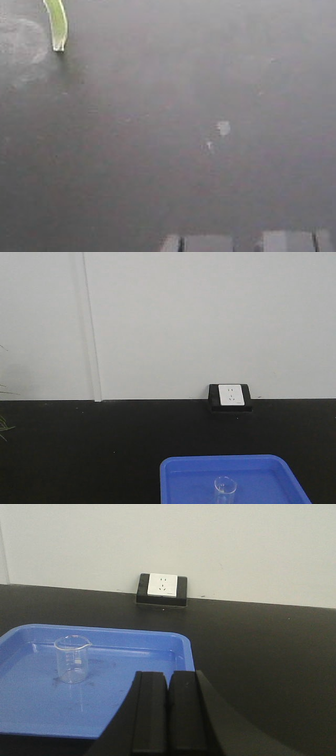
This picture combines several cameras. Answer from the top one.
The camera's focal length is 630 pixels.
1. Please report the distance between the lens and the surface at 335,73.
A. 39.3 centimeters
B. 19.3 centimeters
A
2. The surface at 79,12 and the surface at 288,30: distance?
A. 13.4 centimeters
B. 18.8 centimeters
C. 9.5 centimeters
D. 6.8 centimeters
B
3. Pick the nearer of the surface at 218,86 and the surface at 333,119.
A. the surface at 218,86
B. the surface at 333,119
B
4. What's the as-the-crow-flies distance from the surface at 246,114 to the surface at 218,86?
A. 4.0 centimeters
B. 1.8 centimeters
A
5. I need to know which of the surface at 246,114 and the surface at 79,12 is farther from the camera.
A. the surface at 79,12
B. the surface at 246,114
A
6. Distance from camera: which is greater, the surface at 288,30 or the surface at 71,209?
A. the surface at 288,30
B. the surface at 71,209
A
